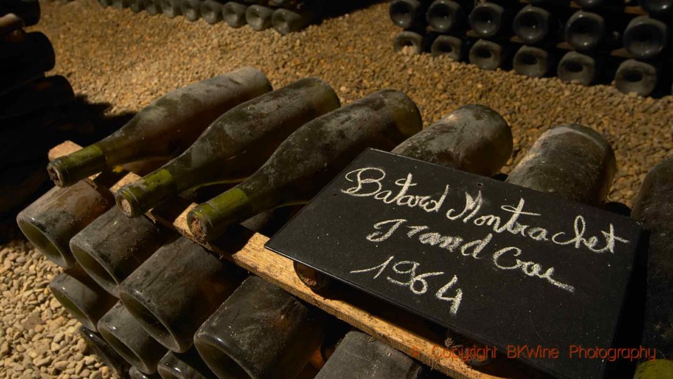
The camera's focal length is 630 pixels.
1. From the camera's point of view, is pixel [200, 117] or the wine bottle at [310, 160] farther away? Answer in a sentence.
Between the wine bottle at [310, 160] and pixel [200, 117], the object deeper in the scene is pixel [200, 117].
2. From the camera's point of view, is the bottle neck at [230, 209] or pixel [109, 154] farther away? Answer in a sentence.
Between pixel [109, 154] and the bottle neck at [230, 209], the object deeper in the scene is pixel [109, 154].
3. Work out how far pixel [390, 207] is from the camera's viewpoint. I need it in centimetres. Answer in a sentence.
The range from the camera to pixel [390, 207] is 52.4 cm.
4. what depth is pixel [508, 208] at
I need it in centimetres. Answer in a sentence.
The distance from the camera to pixel [508, 208] is 50.3 cm.
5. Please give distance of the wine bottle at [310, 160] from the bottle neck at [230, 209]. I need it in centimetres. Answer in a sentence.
Going straight from the wine bottle at [310, 160] to the bottle neck at [230, 209] covers 12.0 cm.
